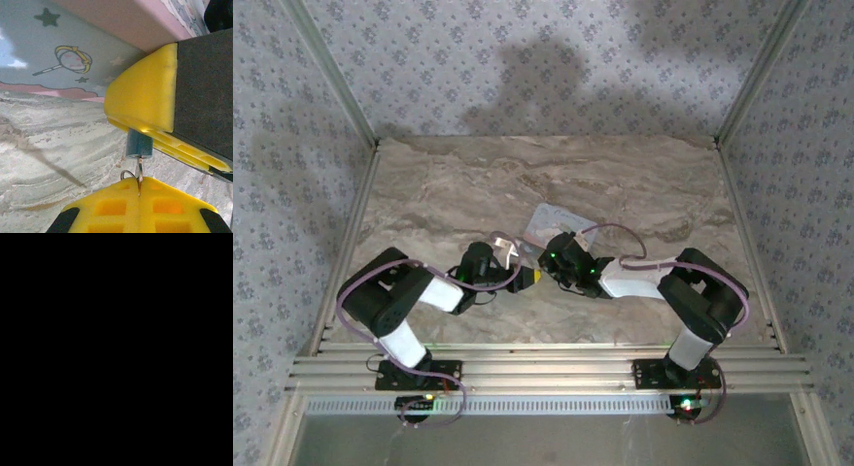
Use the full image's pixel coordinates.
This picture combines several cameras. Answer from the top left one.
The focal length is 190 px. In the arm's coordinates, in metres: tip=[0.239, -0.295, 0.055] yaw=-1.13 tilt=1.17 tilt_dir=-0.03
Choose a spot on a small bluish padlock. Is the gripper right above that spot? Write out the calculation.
Small bluish padlock: pixel (139, 144)
Spot straight below the gripper: (139, 188)
Gap right in the picture: about -0.010 m
Gap up in the picture: about 0.019 m
Picture right, in the arm's axes = (cos(yaw), sin(yaw)) = (cos(-1.13), sin(-1.13)) = (0.427, -0.904)
Picture up, in the arm's axes = (-sin(yaw), cos(yaw)) = (0.904, 0.427)
Move = gap right * picture right + gap up * picture up = -0.010 * (0.427, -0.904) + 0.019 * (0.904, 0.427) = (0.013, 0.017) m
Goal = tip + move = (0.239, -0.295) + (0.013, 0.017) = (0.252, -0.278) m
Distance to move = sqrt(0.013^2 + 0.017^2) = 0.021 m
Lined up (within 0.02 m)? 0.021 >= 0.02, so no
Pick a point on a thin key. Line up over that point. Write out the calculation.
Thin key: pixel (139, 176)
Spot straight below the gripper: (139, 188)
Gap right in the picture: about -0.007 m
Gap up in the picture: about 0.004 m
Picture right, in the arm's axes = (cos(yaw), sin(yaw)) = (cos(-1.13), sin(-1.13)) = (0.427, -0.904)
Picture up, in the arm's axes = (-sin(yaw), cos(yaw)) = (0.904, 0.427)
Move = gap right * picture right + gap up * picture up = -0.007 * (0.427, -0.904) + 0.004 * (0.904, 0.427) = (0.001, 0.008) m
Goal = tip + move = (0.239, -0.295) + (0.001, 0.008) = (0.240, -0.287) m
Distance to move = sqrt(0.001^2 + 0.008^2) = 0.008 m
Lined up already (within 0.02 m)? 0.008 < 0.02, so yes
